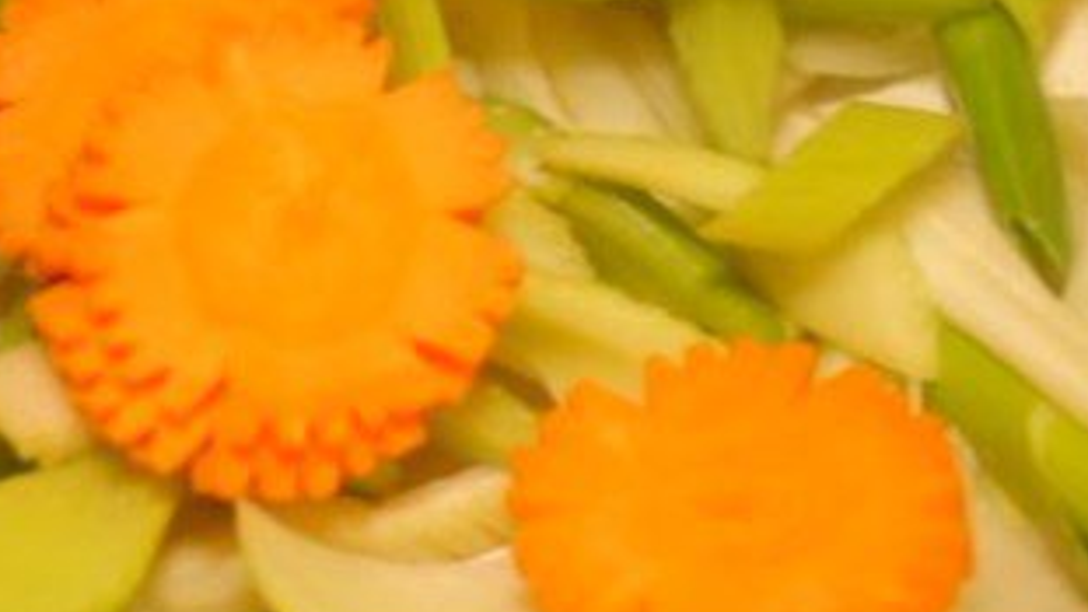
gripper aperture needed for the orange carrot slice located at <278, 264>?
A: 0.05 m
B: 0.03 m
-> A
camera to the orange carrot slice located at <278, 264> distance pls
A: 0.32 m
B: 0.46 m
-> B
